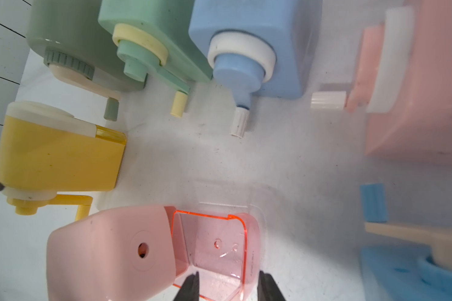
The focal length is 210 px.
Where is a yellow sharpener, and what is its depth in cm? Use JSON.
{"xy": [59, 153], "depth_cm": 16.6}
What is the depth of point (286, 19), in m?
0.086
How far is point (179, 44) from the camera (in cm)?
13.3
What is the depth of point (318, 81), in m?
0.147
